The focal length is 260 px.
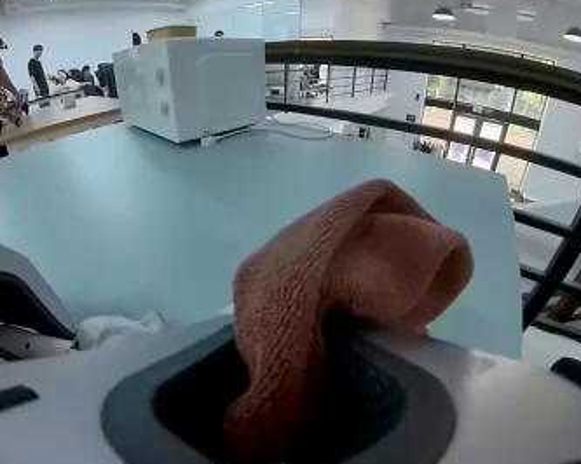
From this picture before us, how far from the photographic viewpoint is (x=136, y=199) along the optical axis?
39.6cm

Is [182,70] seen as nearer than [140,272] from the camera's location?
No

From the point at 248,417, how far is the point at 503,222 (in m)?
0.45

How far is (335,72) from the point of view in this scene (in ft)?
15.38

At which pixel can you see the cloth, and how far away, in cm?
[349, 259], 9.6 cm

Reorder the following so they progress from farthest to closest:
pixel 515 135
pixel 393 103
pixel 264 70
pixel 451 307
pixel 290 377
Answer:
pixel 393 103 → pixel 515 135 → pixel 264 70 → pixel 451 307 → pixel 290 377

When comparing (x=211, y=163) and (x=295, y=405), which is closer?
(x=295, y=405)

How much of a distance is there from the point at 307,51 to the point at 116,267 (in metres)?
0.80

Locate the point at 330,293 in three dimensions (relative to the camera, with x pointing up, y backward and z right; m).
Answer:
(-0.022, -0.091, 0.014)

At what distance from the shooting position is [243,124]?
2.240 feet

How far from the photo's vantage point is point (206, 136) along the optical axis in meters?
0.60

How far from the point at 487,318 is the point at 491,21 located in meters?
6.73

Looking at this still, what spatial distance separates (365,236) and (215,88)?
0.62 metres

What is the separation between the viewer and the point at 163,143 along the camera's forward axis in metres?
0.62

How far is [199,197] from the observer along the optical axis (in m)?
0.41

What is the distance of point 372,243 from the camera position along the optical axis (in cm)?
9.9

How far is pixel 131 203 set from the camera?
15.29 inches

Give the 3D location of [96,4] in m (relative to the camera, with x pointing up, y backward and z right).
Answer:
(4.263, -3.242, -3.811)
